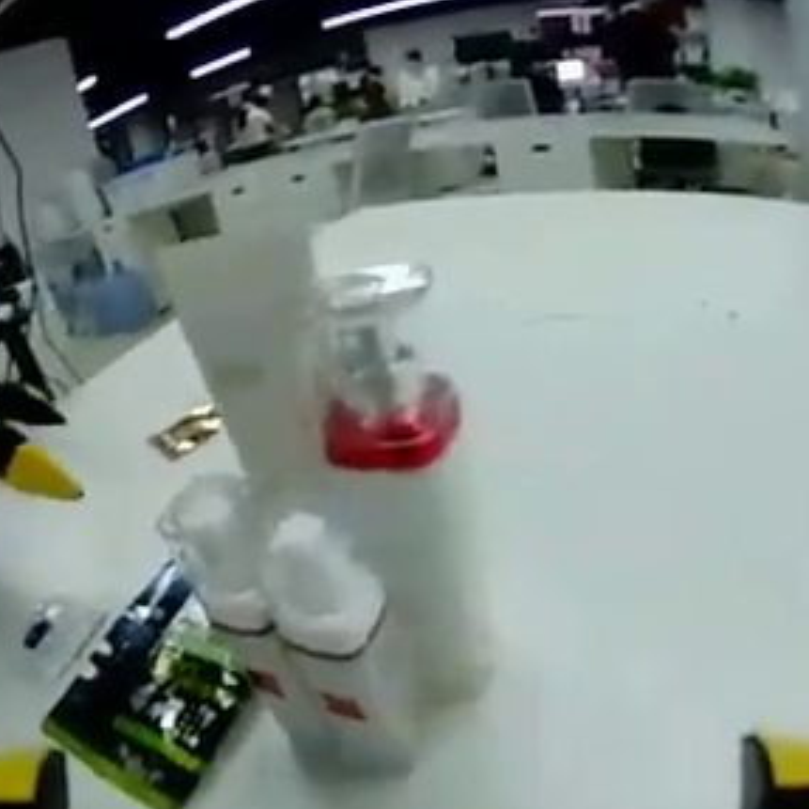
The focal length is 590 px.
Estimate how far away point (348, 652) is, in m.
0.16
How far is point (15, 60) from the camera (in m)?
2.92
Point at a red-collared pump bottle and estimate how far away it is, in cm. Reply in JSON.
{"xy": [393, 412], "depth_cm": 16.6}
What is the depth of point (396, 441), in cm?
16.6
